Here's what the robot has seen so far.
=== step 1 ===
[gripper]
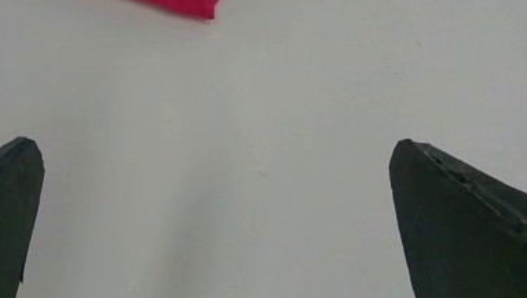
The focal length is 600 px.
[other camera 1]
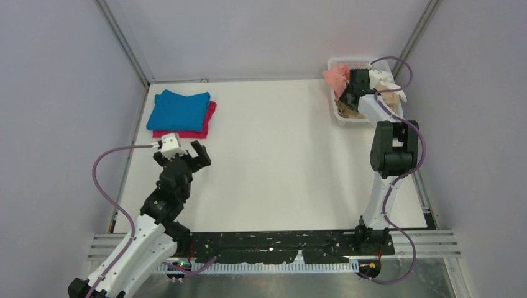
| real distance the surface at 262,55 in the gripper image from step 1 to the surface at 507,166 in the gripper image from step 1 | 6.8 in |
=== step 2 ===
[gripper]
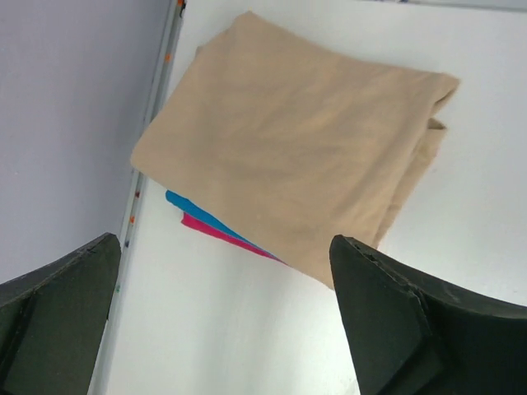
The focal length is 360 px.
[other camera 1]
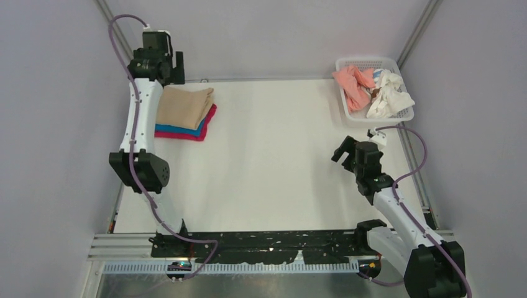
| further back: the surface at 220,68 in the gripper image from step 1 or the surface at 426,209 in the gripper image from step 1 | the surface at 220,68 in the gripper image from step 1 |
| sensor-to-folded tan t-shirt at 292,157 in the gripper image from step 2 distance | 14.7 in |
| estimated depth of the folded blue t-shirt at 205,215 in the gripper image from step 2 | 15.8 in |
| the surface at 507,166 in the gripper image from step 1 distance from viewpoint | 15.3 in |
